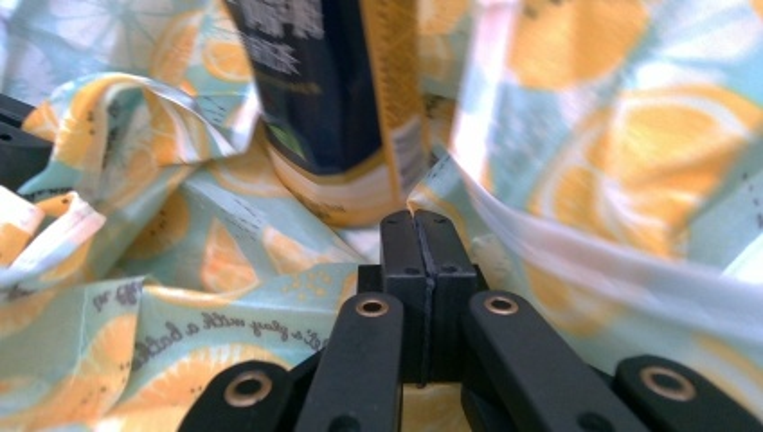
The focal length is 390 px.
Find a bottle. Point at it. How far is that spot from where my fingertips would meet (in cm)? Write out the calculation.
Where the fingertips would meet: at (411, 238), depth ≈ 11.2 cm
Bottle: at (330, 47), depth ≈ 9.1 cm
Forward = object depth − fingertip depth = 9.1 − 11.2 = -2.1 cm
Right of the fingertips ≈ -2.1 cm
Down from the fingertips ≈ -4.6 cm
Total distance = √(forward² + right² + down²) = √((-2.1)² + (-2.1)² + (-4.6)²) = 5.5 cm
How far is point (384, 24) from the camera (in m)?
0.09
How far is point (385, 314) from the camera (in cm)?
6.7
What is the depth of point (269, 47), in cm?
9.4
